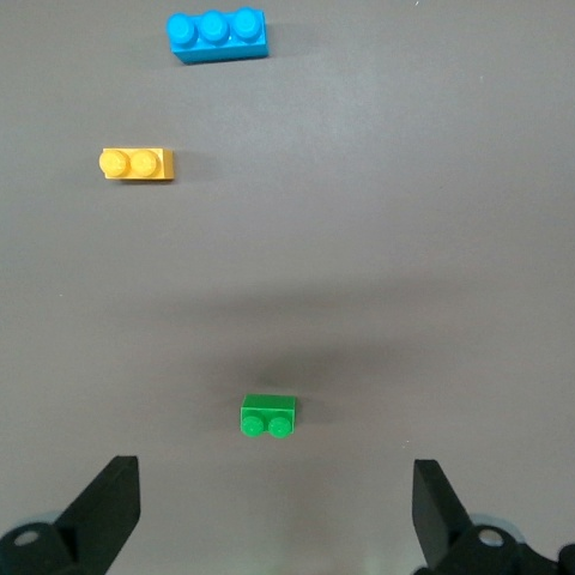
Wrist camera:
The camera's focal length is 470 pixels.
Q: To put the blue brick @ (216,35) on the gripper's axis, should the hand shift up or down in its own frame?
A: up
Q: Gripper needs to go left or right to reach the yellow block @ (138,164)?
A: left
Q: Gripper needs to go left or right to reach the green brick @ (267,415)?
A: left
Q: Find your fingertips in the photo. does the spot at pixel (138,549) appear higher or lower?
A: Lower
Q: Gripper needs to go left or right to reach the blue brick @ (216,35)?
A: left
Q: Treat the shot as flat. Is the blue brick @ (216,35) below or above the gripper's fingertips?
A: Above
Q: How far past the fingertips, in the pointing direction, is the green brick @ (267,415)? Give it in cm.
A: 36.4
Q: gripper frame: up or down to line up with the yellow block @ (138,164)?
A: up
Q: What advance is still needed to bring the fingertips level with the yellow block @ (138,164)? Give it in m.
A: 0.320
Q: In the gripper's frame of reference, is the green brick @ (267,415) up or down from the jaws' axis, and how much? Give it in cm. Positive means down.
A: 11.2
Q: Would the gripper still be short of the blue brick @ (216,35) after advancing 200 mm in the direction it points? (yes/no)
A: Yes
